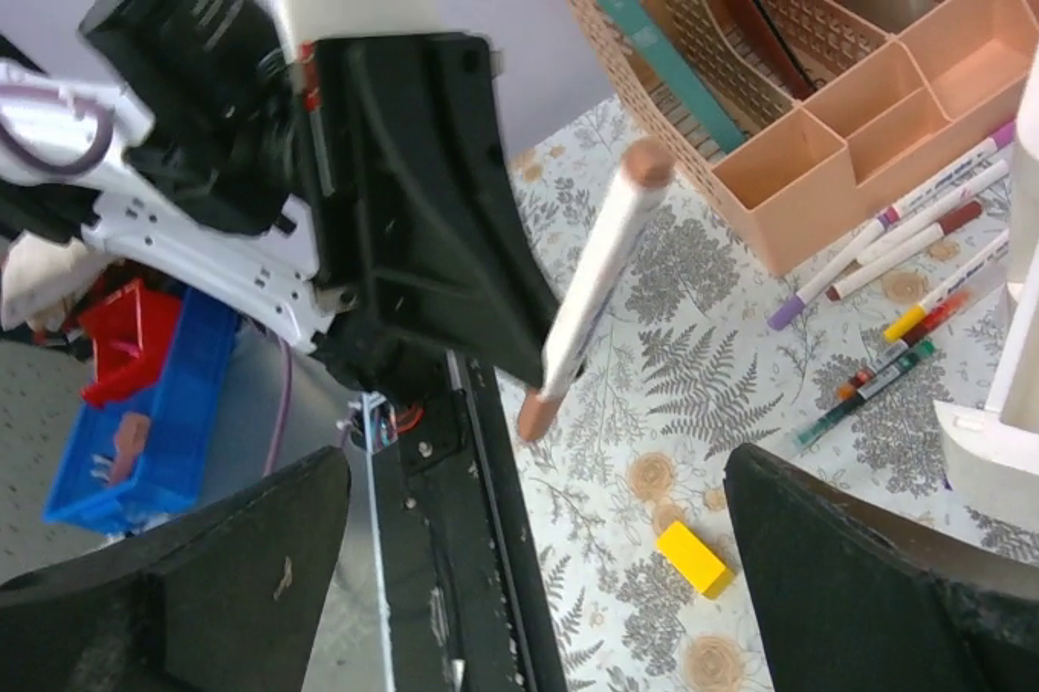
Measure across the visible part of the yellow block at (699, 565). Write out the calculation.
Physical size ≈ 5.5 cm
Endpoints: (665, 531), (723, 589)
Size in the image = √((723 − 665)² + (589 − 531)²) = 82 px
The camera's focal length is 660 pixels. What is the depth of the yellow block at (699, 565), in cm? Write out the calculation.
Depth = focal length × physical size ÷ size in the image = 660 × 5.5 ÷ 82 = 44.3 cm
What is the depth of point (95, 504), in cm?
80.2
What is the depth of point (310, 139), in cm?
22.6
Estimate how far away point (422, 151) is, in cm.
21.4
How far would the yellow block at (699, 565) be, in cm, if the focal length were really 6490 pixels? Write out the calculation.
Depth = focal length × physical size ÷ size in the image = 6490 × 5.5 ÷ 82 = 435.3 cm
